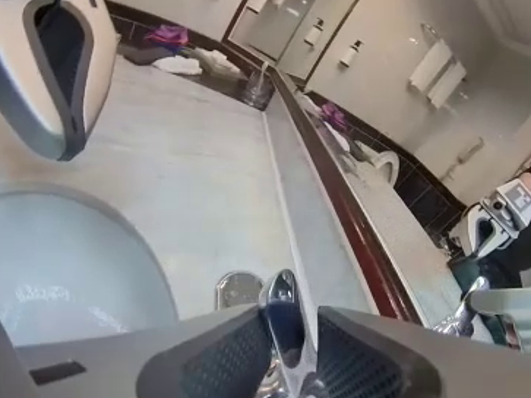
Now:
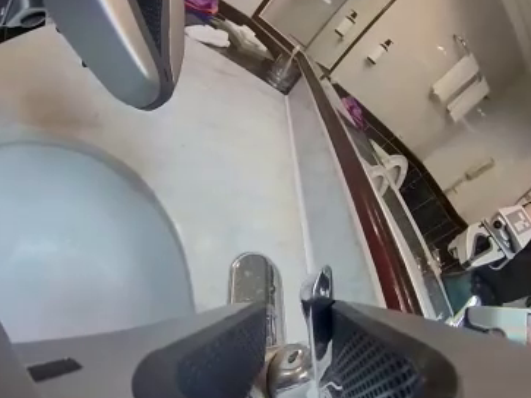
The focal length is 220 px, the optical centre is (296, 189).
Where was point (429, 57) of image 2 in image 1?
[400, 50]
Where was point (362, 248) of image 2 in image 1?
[346, 250]
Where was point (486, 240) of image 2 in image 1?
[488, 224]
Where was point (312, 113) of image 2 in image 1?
[287, 125]
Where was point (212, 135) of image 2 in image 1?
[189, 162]
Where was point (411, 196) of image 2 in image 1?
[407, 190]
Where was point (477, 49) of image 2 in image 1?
[447, 33]
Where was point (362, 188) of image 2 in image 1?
[340, 190]
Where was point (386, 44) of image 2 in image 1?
[357, 45]
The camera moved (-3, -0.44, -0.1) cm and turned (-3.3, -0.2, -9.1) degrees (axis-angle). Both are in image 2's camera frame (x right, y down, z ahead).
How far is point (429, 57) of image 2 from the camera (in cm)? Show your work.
Same point in image 1: (400, 50)
Lens distortion: too large to triangulate
Estimated depth ≈ 112.9 cm
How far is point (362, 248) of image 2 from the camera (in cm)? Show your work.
Same point in image 1: (346, 250)
Lens distortion: small
Corrected for the turn = (346, 250) rotated by (3.3, 0.2, 9.1) degrees = (337, 244)
Disparity in x = 337 - 362 = -25 px
Pixels from centre = 337 - 296 = 41 px
Depth = (focal length * move right - pixels from centre * move ahead) / disparity = (220 * (-3) - 41 * (-0.1)) / (-25) = (-660 - (-4.1)) / (-25) = -655.9 / (-25) = 26.2 cm
